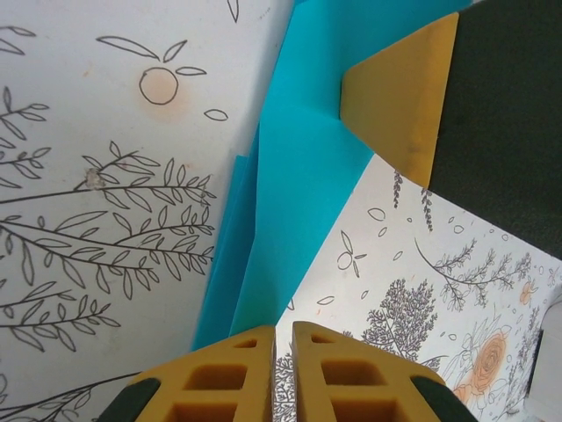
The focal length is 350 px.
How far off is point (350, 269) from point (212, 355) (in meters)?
0.07

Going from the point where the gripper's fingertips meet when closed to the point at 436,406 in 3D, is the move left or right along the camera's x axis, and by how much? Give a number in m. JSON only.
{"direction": "right", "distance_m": 0.023}

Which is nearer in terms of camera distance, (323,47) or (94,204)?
(94,204)

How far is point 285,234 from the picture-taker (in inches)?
3.98

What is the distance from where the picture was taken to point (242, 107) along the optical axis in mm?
88

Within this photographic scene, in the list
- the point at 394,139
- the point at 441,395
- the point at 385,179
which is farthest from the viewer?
the point at 385,179

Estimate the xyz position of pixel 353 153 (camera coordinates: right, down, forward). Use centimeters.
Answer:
(2.4, -1.8, 11.0)

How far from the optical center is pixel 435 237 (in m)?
0.15

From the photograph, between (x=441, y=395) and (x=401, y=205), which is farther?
(x=401, y=205)

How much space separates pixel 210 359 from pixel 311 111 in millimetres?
69

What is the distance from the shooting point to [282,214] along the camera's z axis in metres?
0.10

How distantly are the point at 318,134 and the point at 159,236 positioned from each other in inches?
2.06

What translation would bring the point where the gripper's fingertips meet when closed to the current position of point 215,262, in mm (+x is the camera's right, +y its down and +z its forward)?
(-18, -21, -1)

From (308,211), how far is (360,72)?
4.1 cm

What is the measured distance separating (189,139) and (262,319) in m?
0.06

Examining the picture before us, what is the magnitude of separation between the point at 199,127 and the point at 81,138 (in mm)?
26

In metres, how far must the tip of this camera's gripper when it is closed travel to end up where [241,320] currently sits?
0.01

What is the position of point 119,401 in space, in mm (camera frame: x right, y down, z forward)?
(-26, 31, 57)

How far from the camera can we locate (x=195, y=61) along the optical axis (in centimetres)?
7.9

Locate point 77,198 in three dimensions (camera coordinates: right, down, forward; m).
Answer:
(-0.041, -0.003, 0.071)

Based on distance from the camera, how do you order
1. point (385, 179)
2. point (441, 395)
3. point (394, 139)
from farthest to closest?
point (385, 179)
point (394, 139)
point (441, 395)

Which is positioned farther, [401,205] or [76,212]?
[401,205]

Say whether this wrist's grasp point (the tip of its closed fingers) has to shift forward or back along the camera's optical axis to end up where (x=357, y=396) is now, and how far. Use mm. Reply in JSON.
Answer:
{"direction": "back", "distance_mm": 36}

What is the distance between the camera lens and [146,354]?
0.09 meters

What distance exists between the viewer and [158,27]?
74 millimetres

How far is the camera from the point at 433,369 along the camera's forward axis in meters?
0.17

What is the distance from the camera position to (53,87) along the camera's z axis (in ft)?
0.21
